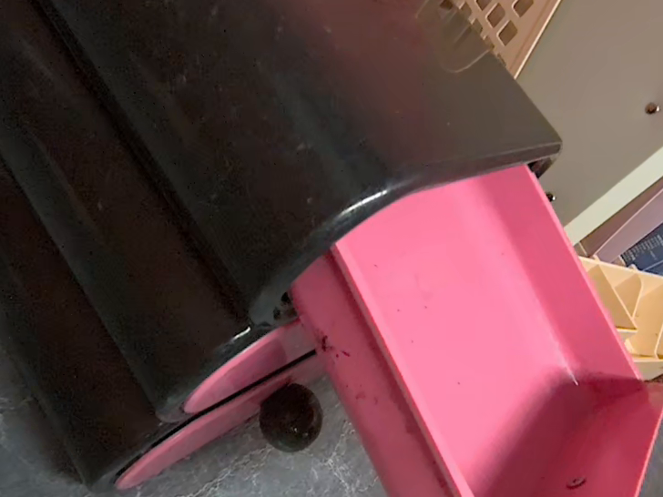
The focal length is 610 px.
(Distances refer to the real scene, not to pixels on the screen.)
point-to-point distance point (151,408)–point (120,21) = 118 mm
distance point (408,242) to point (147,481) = 149 mm
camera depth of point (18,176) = 213 mm
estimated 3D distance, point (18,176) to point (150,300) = 69 mm
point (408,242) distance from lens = 248 mm
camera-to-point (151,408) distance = 212 mm
